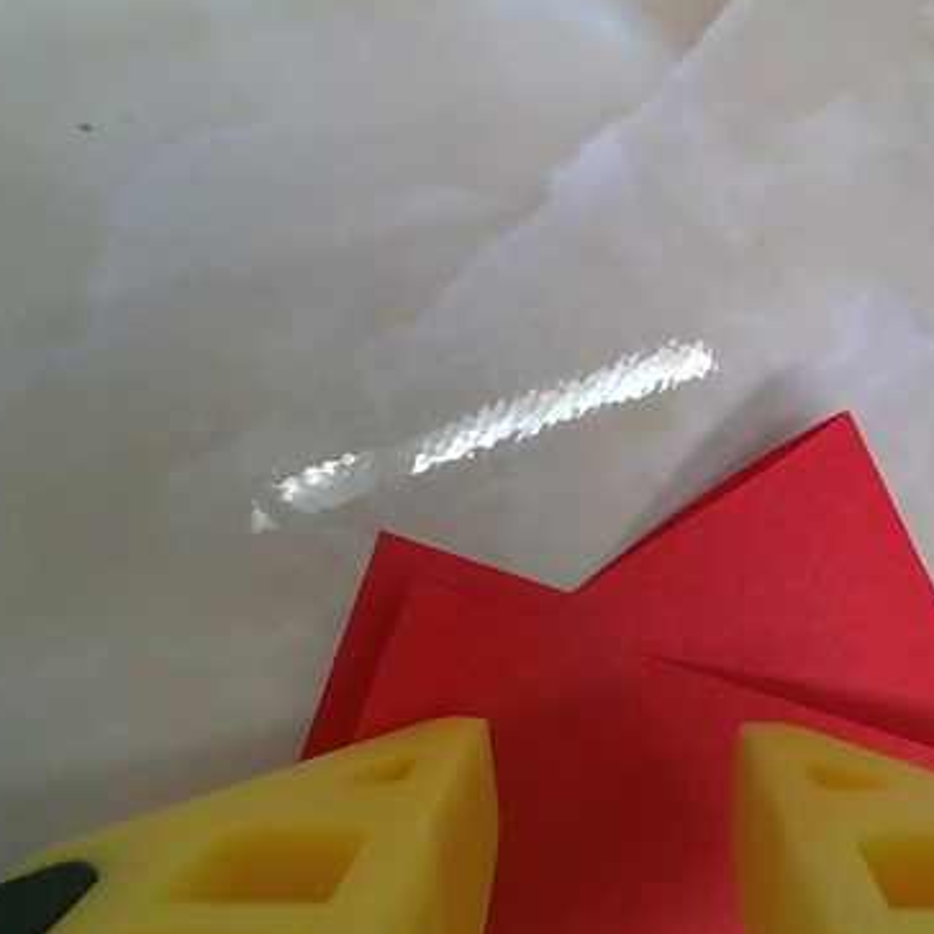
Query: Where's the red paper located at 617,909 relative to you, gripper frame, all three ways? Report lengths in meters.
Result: right by 0.000, down by 0.015 and back by 0.004
